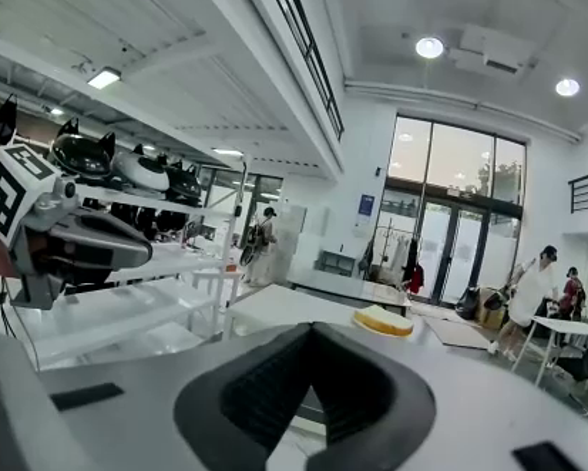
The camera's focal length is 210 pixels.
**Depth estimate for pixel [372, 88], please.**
158.4 inches

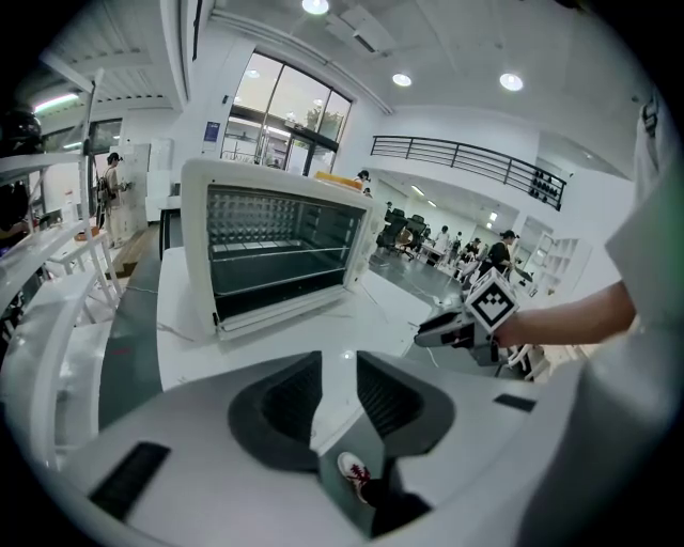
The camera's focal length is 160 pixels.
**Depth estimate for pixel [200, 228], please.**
6.0 inches

